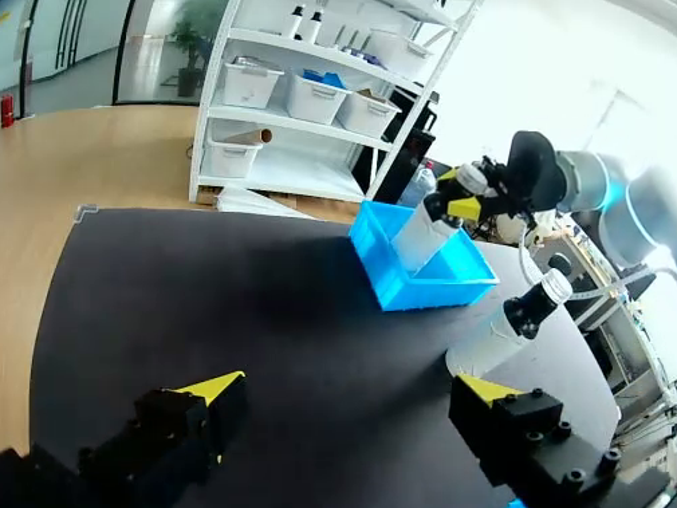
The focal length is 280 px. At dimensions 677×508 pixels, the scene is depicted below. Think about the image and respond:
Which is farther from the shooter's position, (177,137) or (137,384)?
(177,137)

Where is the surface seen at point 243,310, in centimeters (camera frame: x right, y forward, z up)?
(-10.9, 30.5, -6.3)

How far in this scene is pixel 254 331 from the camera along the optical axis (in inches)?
11.45

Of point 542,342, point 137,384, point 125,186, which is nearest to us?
point 137,384

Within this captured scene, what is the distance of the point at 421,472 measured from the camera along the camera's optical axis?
0.230 m

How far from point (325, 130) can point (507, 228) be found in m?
1.548

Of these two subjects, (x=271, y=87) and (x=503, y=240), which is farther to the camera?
(x=503, y=240)

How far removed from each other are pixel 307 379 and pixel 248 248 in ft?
0.639

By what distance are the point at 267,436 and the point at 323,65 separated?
1863 millimetres

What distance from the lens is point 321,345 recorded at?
312mm

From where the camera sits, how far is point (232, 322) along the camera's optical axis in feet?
0.948

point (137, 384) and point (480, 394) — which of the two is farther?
point (137, 384)

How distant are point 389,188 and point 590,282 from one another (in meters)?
1.917

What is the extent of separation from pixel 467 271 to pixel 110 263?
0.576 metres

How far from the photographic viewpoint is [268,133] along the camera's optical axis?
1.357m

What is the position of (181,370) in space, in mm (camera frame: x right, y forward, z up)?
(-154, 227, -110)

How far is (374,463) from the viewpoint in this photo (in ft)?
0.743

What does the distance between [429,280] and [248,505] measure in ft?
1.113

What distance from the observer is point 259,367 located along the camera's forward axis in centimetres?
26.4

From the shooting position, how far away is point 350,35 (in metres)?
1.320

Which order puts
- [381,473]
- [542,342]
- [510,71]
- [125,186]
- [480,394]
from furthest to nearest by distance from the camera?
[510,71]
[125,186]
[542,342]
[381,473]
[480,394]

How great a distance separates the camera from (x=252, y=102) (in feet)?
4.065

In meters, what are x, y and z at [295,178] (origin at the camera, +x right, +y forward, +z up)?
(-0.267, 1.705, 0.469)
